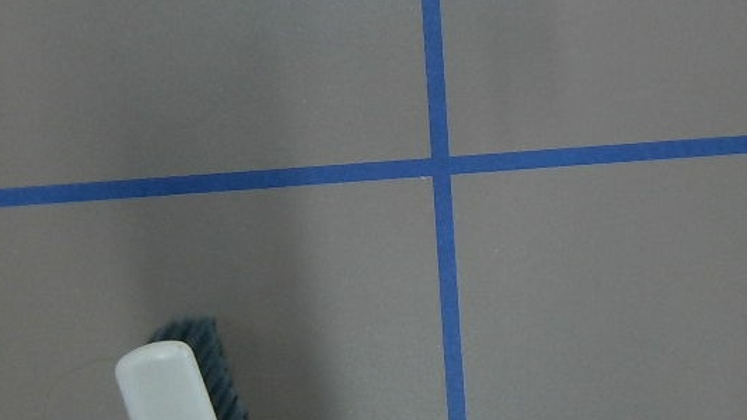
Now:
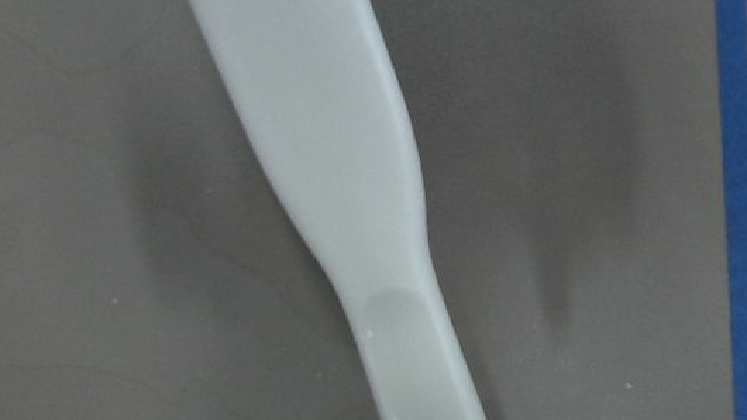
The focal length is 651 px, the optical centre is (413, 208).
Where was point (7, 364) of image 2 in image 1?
out of view
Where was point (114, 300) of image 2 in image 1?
out of view
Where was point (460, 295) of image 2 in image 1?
out of view
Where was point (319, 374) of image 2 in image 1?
out of view
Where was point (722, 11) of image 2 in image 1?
out of view
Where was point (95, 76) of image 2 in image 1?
out of view
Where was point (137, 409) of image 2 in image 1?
out of view
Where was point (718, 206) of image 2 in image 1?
out of view
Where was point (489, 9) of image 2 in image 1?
out of view
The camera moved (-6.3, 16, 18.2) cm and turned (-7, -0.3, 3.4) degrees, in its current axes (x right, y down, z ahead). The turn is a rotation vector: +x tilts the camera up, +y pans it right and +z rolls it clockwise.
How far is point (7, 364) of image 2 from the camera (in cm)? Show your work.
Same point in image 1: out of view, so can't triangulate
Depth ~ 21.6 cm
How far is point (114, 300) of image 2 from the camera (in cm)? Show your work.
Same point in image 1: out of view, so can't triangulate
Depth ~ 21.3 cm
